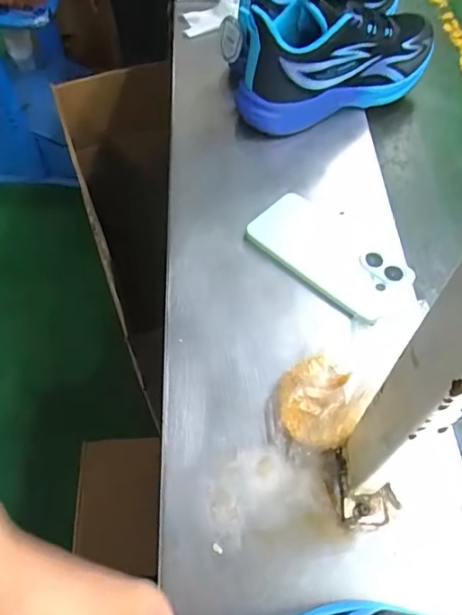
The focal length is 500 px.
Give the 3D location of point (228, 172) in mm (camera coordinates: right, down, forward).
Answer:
(-2, -155, 583)

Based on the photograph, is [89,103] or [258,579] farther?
[89,103]

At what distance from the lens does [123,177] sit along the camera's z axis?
1190mm

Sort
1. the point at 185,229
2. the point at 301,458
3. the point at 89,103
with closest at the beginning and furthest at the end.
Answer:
the point at 301,458
the point at 185,229
the point at 89,103

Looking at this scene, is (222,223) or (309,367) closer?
(309,367)

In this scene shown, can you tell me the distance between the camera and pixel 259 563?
13.86 inches

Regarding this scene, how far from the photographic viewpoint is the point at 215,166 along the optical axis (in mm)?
587

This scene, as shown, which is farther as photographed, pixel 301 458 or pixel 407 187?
pixel 407 187

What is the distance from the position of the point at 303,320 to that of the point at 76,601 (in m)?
0.314

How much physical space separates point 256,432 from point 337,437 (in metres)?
0.066

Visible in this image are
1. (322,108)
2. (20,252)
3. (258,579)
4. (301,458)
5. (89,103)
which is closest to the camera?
(258,579)

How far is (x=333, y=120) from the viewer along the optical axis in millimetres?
612

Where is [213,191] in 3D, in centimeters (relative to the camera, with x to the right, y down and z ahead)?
(-2.0, -13.0, 56.9)

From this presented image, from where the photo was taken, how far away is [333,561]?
1.150 ft

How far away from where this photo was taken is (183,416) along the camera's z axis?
416 millimetres

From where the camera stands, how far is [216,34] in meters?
0.712

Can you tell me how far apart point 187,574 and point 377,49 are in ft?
1.858

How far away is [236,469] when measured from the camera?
0.389 metres

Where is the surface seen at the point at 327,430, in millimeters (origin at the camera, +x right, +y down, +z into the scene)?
(73, 93, 373)

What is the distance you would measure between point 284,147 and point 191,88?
191 mm

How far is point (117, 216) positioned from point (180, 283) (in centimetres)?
84.7

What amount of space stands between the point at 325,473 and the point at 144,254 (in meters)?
1.047

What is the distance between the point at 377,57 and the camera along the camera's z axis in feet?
1.895
